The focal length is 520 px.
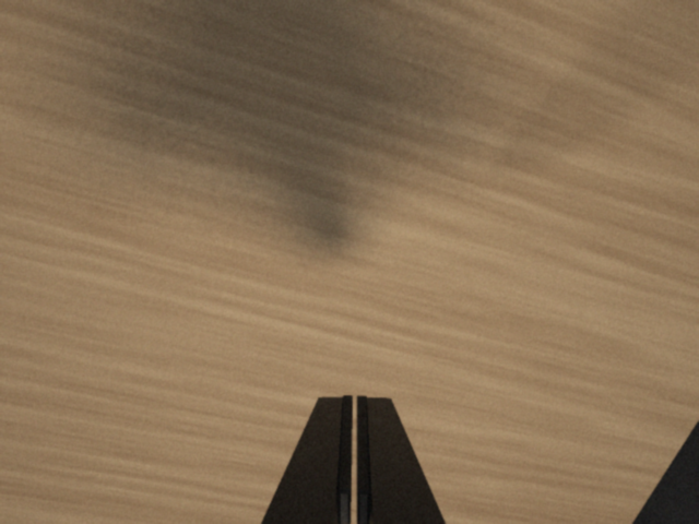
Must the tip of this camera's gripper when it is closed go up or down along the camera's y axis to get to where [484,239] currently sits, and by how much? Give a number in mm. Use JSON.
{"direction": "up", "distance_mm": 38}

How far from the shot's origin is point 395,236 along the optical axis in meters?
0.166

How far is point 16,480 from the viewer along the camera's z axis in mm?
184

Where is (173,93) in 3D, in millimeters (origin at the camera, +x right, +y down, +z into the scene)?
(-49, -47, 144)

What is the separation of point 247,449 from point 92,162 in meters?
0.111

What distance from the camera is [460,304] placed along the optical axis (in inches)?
6.98

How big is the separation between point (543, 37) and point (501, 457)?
0.152 metres

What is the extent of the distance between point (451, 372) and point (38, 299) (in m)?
0.138

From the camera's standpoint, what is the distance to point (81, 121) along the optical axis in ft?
0.473

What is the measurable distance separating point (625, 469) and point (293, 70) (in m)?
0.201

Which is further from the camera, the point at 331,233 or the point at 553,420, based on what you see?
the point at 553,420

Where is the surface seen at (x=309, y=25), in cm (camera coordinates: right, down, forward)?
(-1.1, -6.4, 14.2)

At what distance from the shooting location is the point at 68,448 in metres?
0.182

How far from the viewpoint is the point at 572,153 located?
0.162 meters

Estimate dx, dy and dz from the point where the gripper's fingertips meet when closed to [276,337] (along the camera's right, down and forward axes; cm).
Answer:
(-2.6, -0.6, 6.4)

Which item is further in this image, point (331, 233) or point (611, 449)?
point (611, 449)

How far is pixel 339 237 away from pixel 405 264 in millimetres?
24

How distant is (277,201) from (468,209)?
0.060m

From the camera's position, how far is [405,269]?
0.560 ft

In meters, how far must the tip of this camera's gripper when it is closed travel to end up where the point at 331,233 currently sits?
0.067

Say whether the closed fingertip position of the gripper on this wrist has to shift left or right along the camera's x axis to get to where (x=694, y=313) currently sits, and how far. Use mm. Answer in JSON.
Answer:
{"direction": "right", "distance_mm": 124}

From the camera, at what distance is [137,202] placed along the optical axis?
0.505 ft

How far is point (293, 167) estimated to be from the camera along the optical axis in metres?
0.155

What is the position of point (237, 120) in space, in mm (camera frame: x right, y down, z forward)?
(-32, -40, 149)
